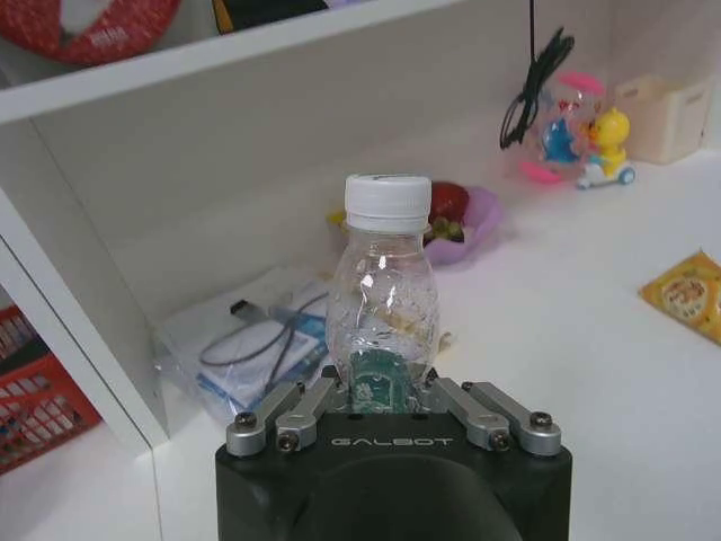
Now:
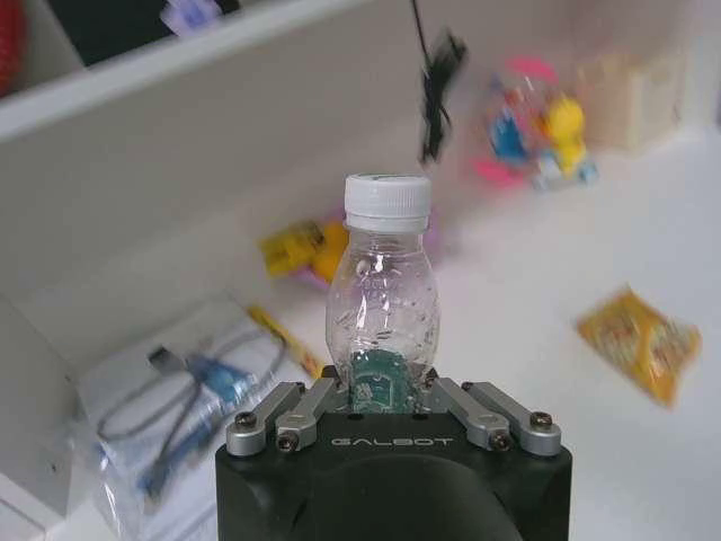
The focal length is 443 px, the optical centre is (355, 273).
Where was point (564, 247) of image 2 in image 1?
[615, 234]
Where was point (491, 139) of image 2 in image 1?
[543, 142]
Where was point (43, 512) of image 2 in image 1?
[154, 429]
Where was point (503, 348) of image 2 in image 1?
[573, 309]
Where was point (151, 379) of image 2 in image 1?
[241, 324]
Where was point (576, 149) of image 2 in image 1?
[618, 155]
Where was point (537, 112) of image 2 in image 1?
[587, 120]
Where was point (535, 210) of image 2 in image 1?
[582, 205]
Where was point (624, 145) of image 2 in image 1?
[657, 158]
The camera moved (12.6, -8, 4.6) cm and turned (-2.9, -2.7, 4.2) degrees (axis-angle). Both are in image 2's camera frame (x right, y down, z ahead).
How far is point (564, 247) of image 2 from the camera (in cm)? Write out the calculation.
Same point in image 1: (615, 234)
Lens distortion: small
Without the rotation = (615, 234) rotated by (2.9, 2.7, -4.2) degrees = (641, 189)
Disparity in x = 641 - 564 = 77 px
Pixels from centre = 641 - 355 = 286 px
Depth = (focal length * move right - pixels from centre * move ahead) / disparity = (443 * 12.6 - 286 * 4.6) / 77 = (5581.8 - 1315.6) / 77 = 4266.2 / 77 = 55.4 cm
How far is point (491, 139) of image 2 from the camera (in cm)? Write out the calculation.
Same point in image 1: (543, 142)
Lens distortion: small
Without the rotation = (543, 142) rotated by (2.9, 2.7, -4.2) degrees = (560, 99)
Disparity in x = 560 - 491 = 69 px
Pixels from centre = 560 - 355 = 205 px
Depth = (focal length * move right - pixels from centre * move ahead) / disparity = (443 * 12.6 - 205 * 4.6) / 69 = (5581.8 - 943) / 69 = 4638.8 / 69 = 67.2 cm
